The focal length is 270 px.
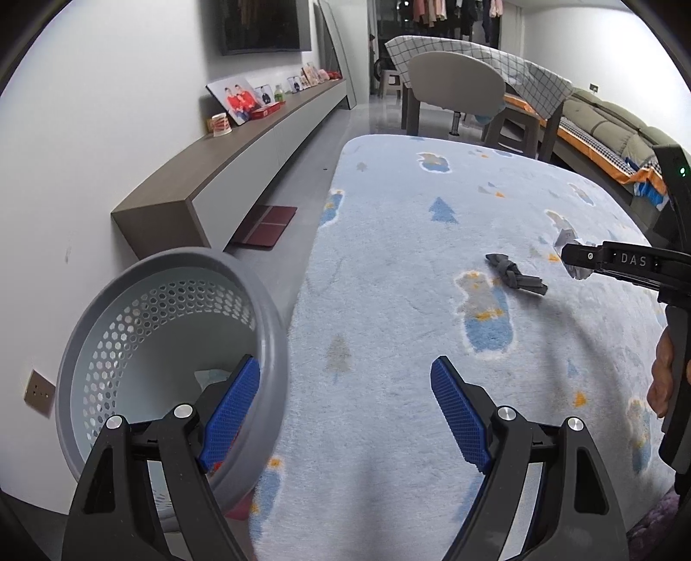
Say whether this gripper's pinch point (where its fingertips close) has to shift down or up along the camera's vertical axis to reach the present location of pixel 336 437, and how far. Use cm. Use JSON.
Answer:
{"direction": "down", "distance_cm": 5.7}

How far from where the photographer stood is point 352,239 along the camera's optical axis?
0.263 meters

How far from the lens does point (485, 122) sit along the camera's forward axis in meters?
0.929

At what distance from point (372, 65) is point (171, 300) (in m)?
3.998

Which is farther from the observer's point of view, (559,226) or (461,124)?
(461,124)

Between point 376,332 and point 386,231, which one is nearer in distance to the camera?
point 376,332

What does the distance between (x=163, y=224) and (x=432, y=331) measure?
0.634 metres

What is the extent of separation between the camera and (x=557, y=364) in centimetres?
16.3

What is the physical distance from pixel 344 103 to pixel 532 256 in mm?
3003

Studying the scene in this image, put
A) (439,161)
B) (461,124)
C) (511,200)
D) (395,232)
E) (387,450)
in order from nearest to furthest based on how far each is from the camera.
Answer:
(387,450) → (395,232) → (511,200) → (439,161) → (461,124)

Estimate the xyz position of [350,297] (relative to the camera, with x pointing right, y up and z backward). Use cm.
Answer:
(0.4, -0.7, -21.6)

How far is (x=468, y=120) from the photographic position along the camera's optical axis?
6.992 feet

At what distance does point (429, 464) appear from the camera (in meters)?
0.130

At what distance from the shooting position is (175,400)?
318mm

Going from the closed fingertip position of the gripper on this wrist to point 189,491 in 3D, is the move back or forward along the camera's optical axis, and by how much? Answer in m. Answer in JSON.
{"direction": "back", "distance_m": 0.090}

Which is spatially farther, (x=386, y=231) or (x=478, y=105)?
(x=478, y=105)

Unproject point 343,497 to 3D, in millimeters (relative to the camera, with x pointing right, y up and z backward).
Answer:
(-2, -122, -119)

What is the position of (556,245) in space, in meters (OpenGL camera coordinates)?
(0.198, 0.041, -0.189)

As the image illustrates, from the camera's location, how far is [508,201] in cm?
31.8

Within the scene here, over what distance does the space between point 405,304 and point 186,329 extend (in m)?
0.272

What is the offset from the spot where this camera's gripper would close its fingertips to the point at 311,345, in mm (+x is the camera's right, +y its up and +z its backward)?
(-25, -6, -58)

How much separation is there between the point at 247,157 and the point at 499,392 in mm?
823

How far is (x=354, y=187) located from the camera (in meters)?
0.332

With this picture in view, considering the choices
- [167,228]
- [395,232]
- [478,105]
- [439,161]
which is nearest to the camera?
[395,232]

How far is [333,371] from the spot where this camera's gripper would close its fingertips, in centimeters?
5.0

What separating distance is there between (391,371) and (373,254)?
0.379 ft

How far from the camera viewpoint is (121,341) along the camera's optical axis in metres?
0.233
